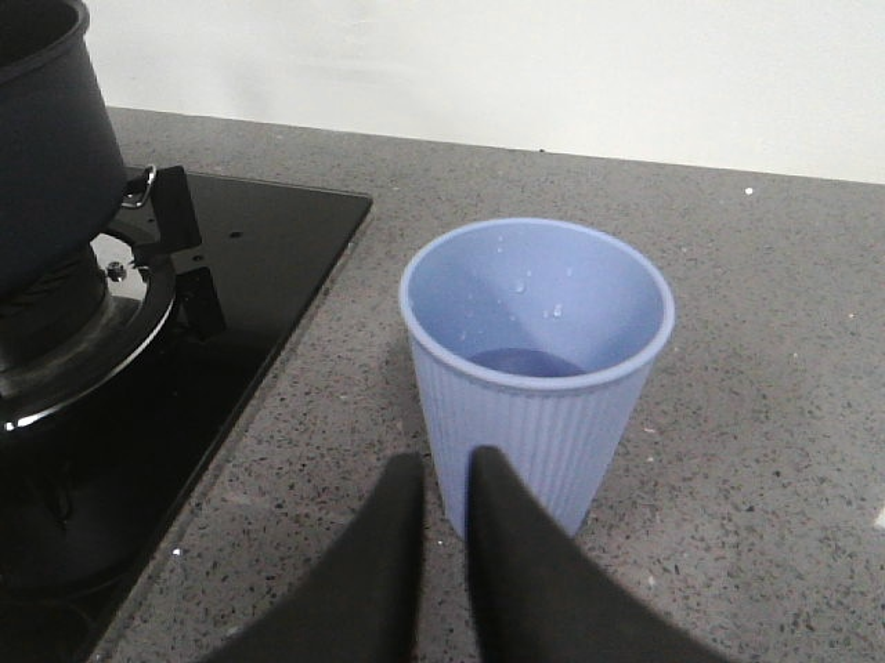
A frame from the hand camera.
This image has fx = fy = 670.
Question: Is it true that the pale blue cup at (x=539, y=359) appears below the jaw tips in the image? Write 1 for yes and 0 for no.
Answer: 0

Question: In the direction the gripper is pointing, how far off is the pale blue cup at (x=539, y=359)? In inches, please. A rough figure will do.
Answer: 5 inches

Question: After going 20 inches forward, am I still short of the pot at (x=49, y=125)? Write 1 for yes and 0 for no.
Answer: 0

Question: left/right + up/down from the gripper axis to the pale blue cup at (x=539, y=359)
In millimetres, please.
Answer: Right by 37 millimetres; down by 36 millimetres

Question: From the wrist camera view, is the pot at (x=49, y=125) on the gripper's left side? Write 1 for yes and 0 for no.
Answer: 1

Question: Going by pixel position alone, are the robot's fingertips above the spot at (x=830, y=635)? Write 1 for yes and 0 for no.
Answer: 1

